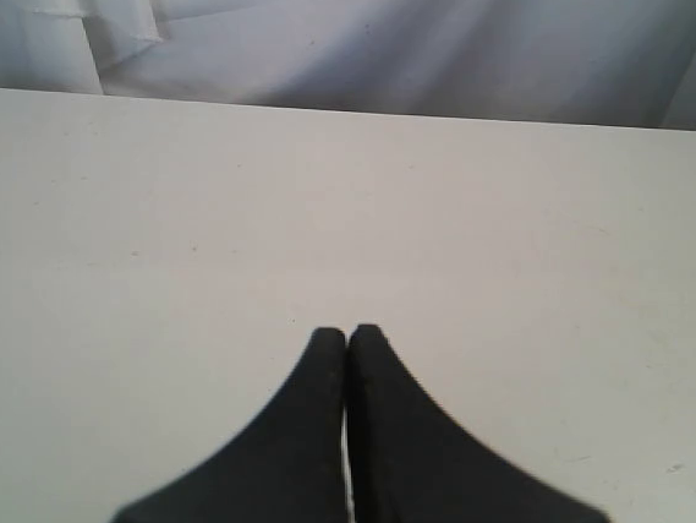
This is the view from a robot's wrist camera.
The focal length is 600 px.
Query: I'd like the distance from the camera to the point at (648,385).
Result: 368 millimeters
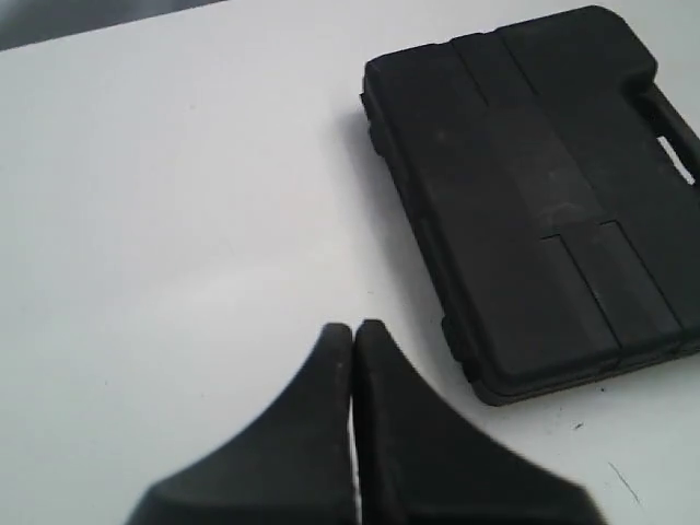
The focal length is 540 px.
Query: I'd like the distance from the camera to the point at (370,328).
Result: 114 millimeters
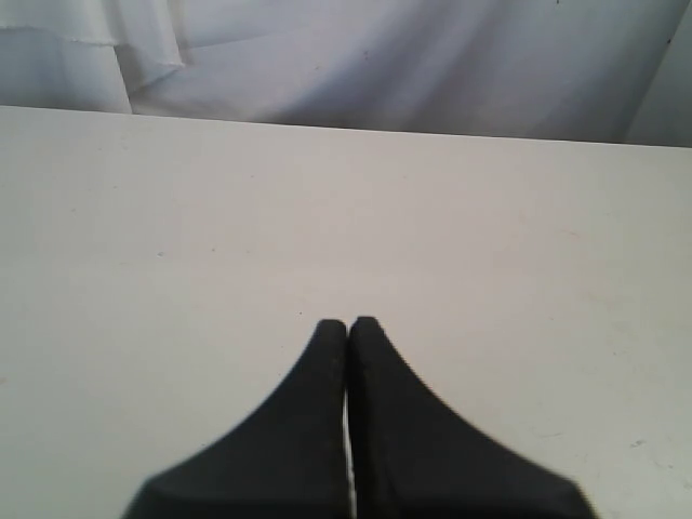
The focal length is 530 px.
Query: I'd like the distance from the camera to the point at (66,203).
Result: 505 millimeters
